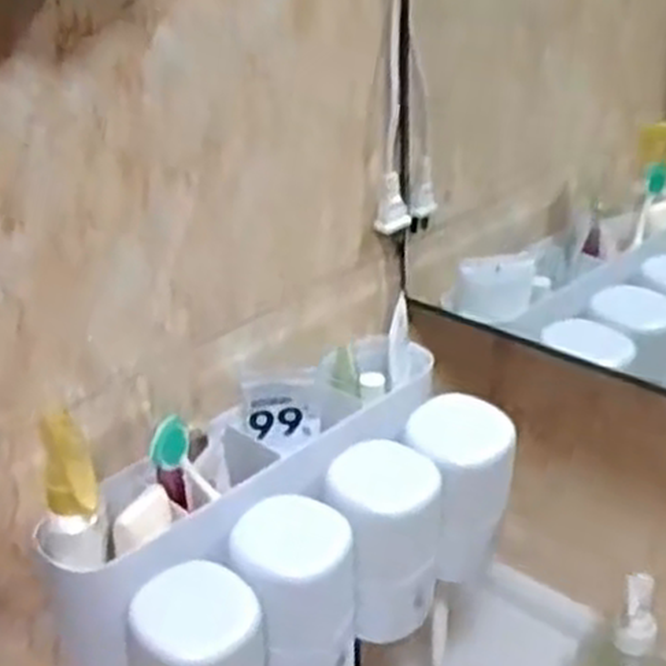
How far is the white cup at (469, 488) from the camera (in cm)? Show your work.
Edges: (435, 396), (479, 577)
Physical span ≈ 12.3 cm
Span in the image = √((479 - 435)² + (577 - 396)²) = 186 px
Focal length ≈ 980 px
Distance = focal length × physical span / span in the image = 980 × 12.3 / 186 = 64.8 cm
